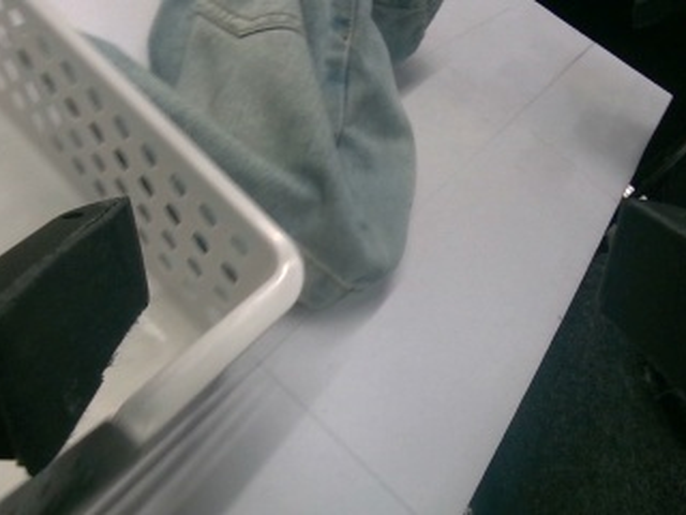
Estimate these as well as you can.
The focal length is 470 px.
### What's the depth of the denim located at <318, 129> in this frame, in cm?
It's about 19.8 cm away.

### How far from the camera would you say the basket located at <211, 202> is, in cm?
Close to 15.1 cm.

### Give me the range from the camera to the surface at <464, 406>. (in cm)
The depth is 22.6 cm.

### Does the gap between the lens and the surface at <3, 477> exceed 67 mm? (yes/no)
yes

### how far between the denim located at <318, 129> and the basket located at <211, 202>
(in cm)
~6.8 cm

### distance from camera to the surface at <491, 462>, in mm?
Maybe 215 mm.

